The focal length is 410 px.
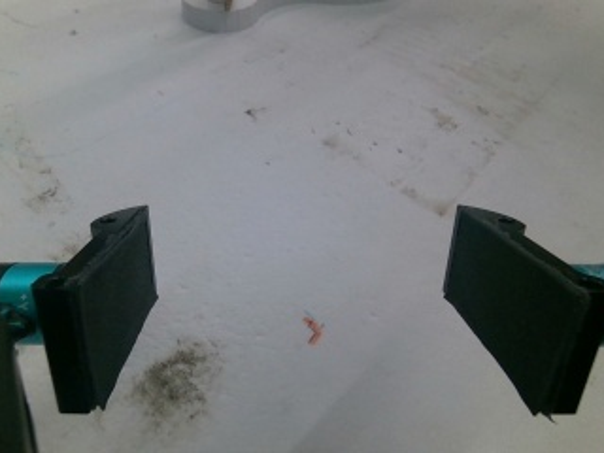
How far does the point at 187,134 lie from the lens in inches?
8.76

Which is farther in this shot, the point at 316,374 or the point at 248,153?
the point at 248,153

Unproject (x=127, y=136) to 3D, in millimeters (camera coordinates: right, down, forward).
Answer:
(-95, -49, 216)

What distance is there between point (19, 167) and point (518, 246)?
216 millimetres

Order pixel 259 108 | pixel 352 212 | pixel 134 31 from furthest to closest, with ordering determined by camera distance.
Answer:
pixel 134 31, pixel 259 108, pixel 352 212

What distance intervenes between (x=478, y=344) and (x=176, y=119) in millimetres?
188

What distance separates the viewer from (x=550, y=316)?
0.254ft

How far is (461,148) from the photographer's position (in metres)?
0.242

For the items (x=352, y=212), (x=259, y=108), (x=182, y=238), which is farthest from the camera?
(x=259, y=108)

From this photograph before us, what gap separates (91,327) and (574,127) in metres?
0.297

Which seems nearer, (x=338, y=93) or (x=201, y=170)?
(x=201, y=170)

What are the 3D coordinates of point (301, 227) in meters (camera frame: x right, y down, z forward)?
(-0.001, 0.000, 0.191)

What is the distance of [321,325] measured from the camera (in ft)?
0.532

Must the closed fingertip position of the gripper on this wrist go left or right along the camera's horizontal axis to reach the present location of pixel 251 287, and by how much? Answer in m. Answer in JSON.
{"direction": "left", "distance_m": 0.020}

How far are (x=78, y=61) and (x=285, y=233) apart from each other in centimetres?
19.1

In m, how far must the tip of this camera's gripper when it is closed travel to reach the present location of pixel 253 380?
0.059

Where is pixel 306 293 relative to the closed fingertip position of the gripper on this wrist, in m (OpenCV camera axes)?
(0.003, 0.020, 0.056)

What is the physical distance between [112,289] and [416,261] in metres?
0.140

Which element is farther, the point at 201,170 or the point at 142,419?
the point at 201,170

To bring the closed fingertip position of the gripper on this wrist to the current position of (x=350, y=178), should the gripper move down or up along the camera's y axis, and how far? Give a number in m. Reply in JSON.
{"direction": "up", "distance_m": 0.032}

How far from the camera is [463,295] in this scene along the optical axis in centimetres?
10.5

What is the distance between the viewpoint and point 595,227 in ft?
0.706

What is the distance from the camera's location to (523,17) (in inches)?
14.67

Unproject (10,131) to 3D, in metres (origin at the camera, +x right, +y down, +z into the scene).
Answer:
(-0.159, -0.052, 0.209)

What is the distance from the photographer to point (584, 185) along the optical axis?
23.4 cm

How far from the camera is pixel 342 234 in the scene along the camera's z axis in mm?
192

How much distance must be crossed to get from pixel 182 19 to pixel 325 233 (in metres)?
0.221
